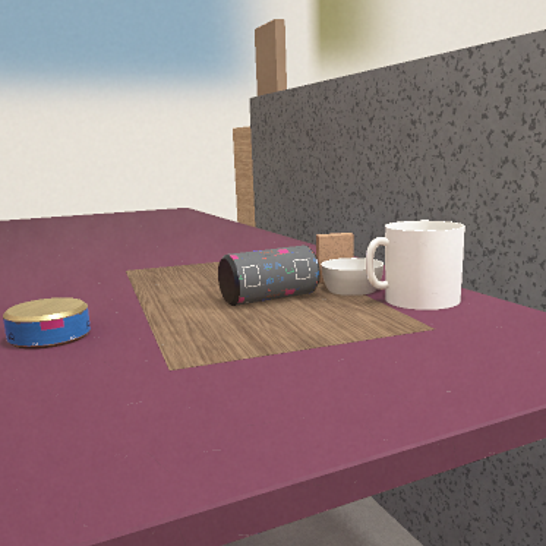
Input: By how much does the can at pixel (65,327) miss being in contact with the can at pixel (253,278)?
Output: 17.1 centimetres.
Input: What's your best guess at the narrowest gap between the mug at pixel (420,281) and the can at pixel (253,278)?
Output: 6.8 centimetres.
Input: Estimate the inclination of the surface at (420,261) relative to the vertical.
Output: 1°.
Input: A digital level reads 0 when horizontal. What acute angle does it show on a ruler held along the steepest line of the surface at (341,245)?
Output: 90°.
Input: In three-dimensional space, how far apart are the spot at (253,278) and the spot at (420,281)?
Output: 20.4 centimetres.
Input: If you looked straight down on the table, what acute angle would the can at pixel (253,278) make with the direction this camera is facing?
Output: 64°.
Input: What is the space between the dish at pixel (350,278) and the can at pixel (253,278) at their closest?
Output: 1.5 centimetres.
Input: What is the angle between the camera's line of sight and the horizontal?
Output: 12°.
